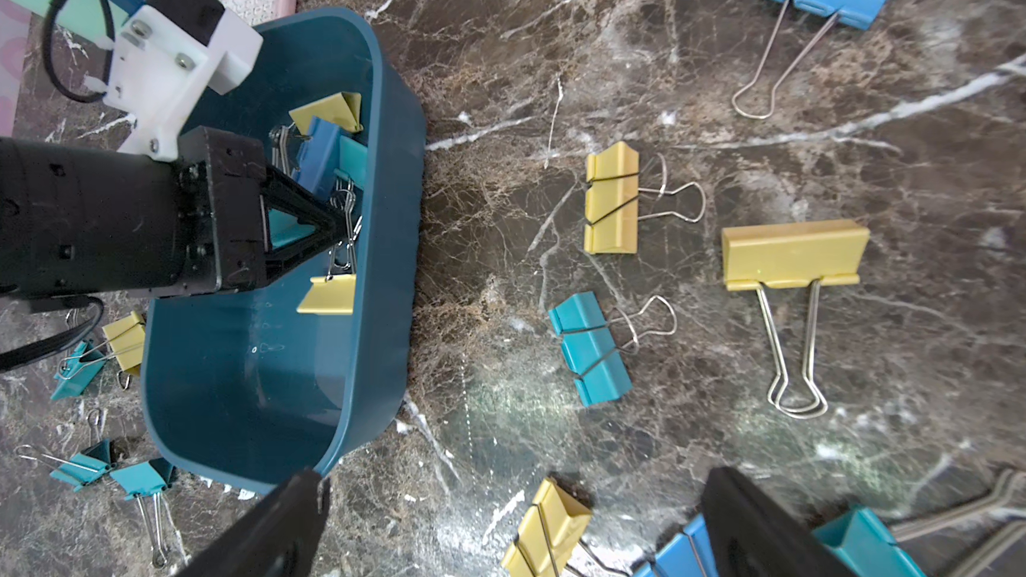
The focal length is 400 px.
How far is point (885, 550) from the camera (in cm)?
15.6
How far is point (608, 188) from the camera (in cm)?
20.5
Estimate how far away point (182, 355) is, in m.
0.257
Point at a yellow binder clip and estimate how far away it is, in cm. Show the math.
Location: (797, 255)
Opposite edges: (794, 223), (807, 418)
Size in pixels = sqrt((807 - 794)^2 + (418 - 223)^2) = 195 px
Actual size: about 8.2 cm
Distance from the camera = focal length * actual size / size in pixels = 400 * 8.2 / 195 = 16.8 cm
